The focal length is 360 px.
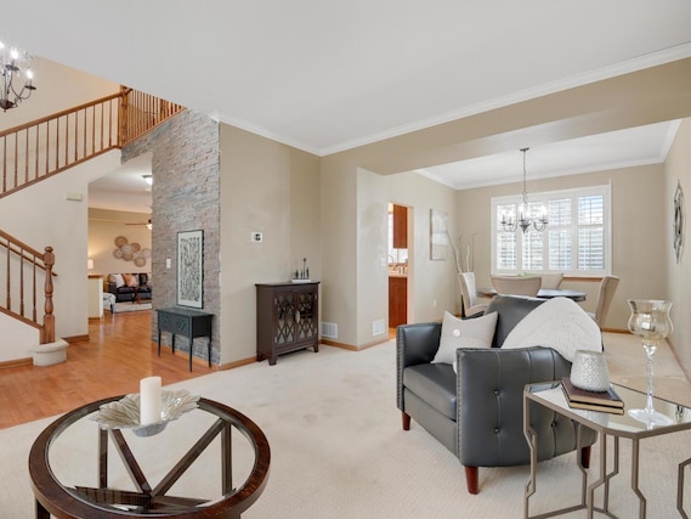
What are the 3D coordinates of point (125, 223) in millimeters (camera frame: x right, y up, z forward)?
(-6344, 1046, 10123)

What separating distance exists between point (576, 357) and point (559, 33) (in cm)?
217

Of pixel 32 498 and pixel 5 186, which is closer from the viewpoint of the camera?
pixel 32 498

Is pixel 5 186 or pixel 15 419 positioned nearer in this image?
pixel 15 419

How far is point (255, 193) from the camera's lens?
4.13 m

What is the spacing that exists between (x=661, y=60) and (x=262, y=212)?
3.71m

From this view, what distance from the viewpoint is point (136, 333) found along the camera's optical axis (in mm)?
5666

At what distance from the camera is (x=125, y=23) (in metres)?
2.28

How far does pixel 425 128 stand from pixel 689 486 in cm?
338

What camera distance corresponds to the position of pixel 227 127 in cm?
384

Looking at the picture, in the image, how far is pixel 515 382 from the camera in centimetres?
175

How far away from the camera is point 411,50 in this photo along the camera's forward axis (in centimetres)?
264

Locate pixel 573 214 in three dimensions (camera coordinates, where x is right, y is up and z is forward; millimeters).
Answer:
(3937, 776, 6421)

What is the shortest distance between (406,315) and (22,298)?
5.39 m

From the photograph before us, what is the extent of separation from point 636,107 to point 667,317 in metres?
2.28

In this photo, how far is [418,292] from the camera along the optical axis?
6212 mm

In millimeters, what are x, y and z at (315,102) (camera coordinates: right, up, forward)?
(-300, 1516, 3483)

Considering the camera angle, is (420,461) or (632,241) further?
(632,241)

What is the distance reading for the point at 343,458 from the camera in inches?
82.5

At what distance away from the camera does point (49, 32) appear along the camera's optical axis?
91.4 inches

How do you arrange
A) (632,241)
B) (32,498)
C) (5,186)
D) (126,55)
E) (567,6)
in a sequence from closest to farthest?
1. (32,498)
2. (567,6)
3. (126,55)
4. (5,186)
5. (632,241)

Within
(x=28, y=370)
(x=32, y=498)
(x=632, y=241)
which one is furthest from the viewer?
(x=632, y=241)

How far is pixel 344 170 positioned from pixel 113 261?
27.7ft
